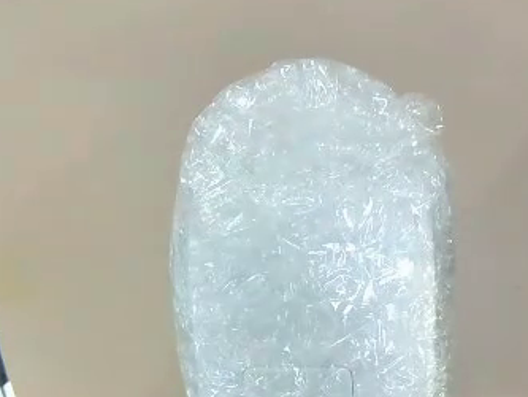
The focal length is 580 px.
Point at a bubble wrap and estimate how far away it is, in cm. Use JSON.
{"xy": [313, 250], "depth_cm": 9.3}
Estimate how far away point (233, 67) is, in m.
0.41
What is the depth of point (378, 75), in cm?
40.9
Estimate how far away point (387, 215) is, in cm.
9.2
